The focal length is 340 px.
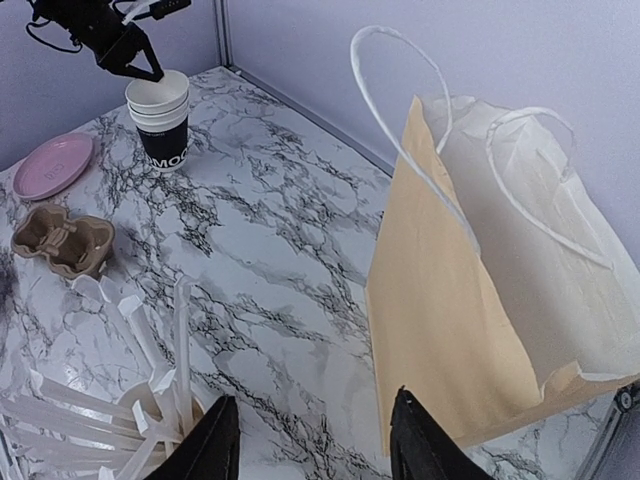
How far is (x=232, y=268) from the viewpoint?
0.448 metres

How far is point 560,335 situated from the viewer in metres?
0.200

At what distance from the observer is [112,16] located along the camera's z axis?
1.025ft

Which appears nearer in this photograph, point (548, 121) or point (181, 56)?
point (548, 121)

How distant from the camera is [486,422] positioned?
0.423ft

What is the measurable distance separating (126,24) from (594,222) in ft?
1.668

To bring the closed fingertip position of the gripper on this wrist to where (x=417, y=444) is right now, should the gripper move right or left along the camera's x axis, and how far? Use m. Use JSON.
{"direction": "right", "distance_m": 0.024}

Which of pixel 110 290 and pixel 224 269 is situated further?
pixel 224 269

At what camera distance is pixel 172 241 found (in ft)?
1.550

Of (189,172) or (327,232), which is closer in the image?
(327,232)

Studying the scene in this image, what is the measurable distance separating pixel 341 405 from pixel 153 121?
0.423m

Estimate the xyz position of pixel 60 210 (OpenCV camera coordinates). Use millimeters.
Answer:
(-402, -44, 449)

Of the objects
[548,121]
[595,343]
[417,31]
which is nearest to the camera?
[595,343]

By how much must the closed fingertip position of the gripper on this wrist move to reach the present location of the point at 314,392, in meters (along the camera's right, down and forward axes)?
(0.002, 0.117, 0.259)

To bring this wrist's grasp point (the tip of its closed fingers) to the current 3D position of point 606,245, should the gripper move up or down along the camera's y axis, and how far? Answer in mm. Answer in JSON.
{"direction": "up", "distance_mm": 47}

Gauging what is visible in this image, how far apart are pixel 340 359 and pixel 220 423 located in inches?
12.63

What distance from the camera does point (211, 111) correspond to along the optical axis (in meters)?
0.689

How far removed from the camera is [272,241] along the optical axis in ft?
1.570

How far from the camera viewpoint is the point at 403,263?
261 millimetres

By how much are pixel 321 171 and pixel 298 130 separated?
12.9 cm

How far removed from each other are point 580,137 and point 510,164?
183 mm

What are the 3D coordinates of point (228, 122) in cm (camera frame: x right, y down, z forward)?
(-17.0, -23.4, 66.2)

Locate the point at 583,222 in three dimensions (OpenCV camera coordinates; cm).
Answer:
(17.5, -1.0, 17.4)

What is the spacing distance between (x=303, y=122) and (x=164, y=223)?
341 mm

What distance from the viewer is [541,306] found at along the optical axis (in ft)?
0.728

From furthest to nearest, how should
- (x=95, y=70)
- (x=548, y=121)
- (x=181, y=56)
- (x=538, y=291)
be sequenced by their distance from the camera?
(x=181, y=56) > (x=95, y=70) > (x=548, y=121) > (x=538, y=291)

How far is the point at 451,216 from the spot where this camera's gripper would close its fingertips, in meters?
0.114
